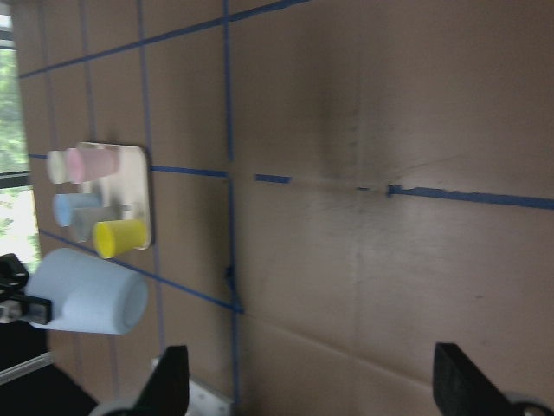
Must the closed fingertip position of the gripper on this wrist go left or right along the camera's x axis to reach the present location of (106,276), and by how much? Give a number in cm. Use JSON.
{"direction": "left", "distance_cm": 18.2}

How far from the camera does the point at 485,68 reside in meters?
0.39

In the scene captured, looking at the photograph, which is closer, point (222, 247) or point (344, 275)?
point (344, 275)

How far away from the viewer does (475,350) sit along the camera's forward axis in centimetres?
45.0

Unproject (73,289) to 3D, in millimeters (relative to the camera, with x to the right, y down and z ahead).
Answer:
(-195, 79, 373)

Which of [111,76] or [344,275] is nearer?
[344,275]

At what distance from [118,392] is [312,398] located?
0.73 metres

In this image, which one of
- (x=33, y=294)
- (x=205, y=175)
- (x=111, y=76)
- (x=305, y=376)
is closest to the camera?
(x=33, y=294)

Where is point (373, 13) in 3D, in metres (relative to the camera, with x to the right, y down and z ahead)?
(0.105, -0.220, 0.458)

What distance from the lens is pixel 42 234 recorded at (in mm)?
1309

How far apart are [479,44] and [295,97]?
235 mm

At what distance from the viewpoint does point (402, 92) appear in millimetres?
452

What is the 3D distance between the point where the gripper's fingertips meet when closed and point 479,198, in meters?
0.33

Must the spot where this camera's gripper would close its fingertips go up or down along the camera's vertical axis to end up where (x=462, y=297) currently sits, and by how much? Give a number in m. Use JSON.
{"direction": "down", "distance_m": 0.044}

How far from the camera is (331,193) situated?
538 millimetres

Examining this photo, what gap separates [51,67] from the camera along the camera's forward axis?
104.1cm

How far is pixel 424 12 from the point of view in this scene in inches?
16.58

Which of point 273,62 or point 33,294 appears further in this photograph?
point 273,62

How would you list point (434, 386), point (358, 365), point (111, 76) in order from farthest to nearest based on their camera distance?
1. point (111, 76)
2. point (358, 365)
3. point (434, 386)

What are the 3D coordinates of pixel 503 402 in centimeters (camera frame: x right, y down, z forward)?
(6.2, 5.5, 11.1)

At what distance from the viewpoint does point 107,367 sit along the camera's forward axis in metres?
1.13

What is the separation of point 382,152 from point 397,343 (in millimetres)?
245

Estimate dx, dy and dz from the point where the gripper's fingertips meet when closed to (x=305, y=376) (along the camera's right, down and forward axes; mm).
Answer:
(25, 210, 472)

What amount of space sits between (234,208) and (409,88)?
345 mm

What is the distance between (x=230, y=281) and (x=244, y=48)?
15.26 inches

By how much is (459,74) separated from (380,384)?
15.81 inches

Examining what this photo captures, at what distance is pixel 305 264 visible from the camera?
591 mm
